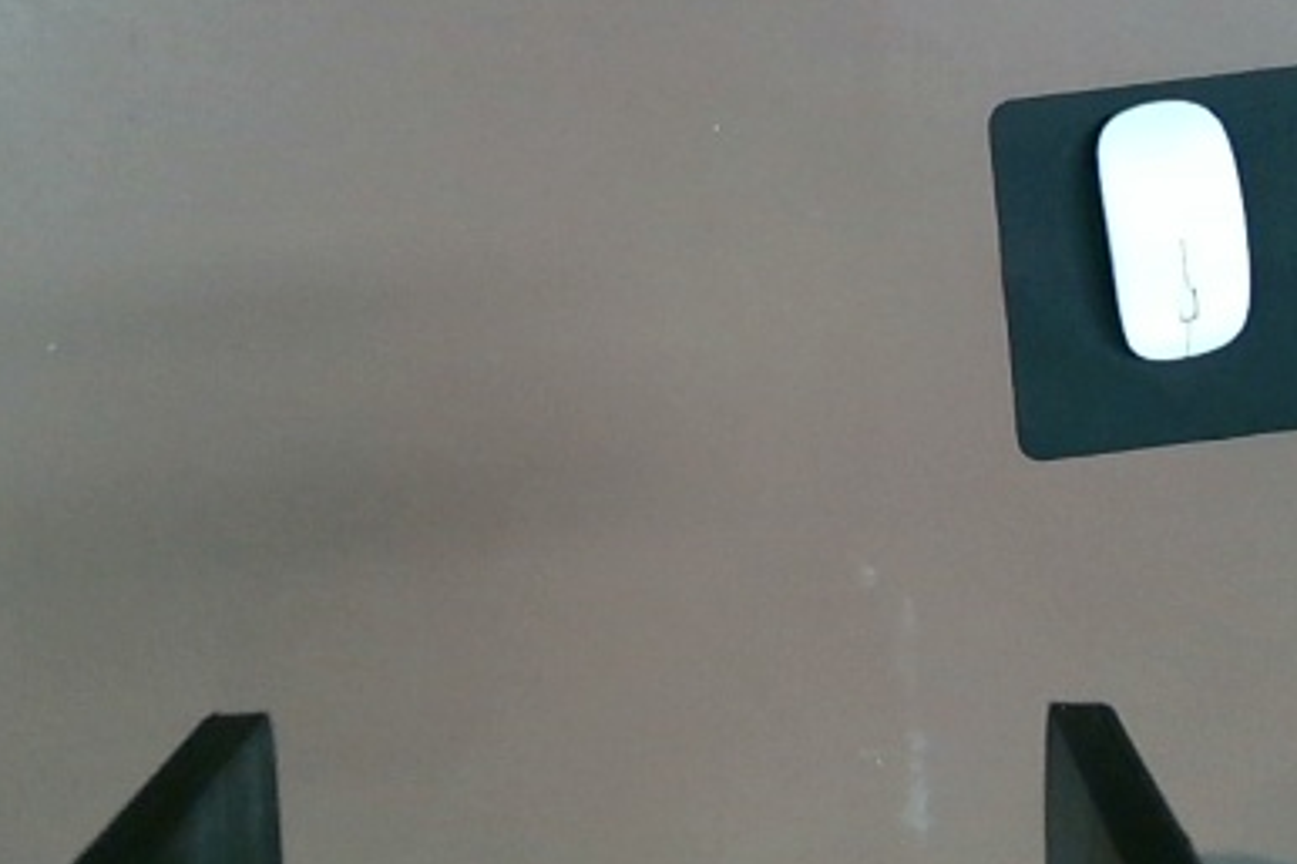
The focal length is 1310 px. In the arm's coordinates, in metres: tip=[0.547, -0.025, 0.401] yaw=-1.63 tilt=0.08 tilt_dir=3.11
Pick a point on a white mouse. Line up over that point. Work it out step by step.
White mouse: at (1167, 176)
Going straight down, the gripper lands at: (724, 225)
Error right in the picture ≈ 0.188 m
Error up in the picture ≈ 0.020 m
Picture right, in the arm's axes = (cos(yaw), sin(yaw)) = (cos(-1.63), sin(-1.63)) = (-0.059, -0.998)
Picture up, in the arm's axes = (-sin(yaw), cos(yaw)) = (0.998, -0.059)
Move = error right × picture right + error up × picture up = 0.188 × (-0.059, -0.998) + 0.020 × (0.998, -0.059) = (0.009, -0.189) m
Target = tip + move = (0.547, -0.025) + (0.009, -0.189) = (0.556, -0.214) m
Distance to move = √(0.009² + (-0.189)²) = 0.189 m
Lined up before moving (within 0.02 m)? 0.189 ≥ 0.02, so no
